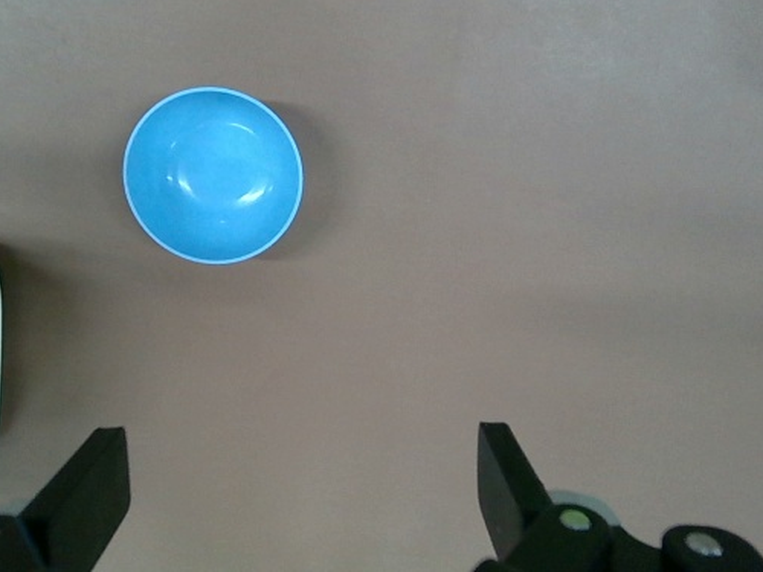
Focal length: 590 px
The real width of the blue bowl at <211, 171> is roughly 13.5 centimeters.
The distance between the camera and the blue bowl at <211, 171> comes out to 49.4 centimeters.
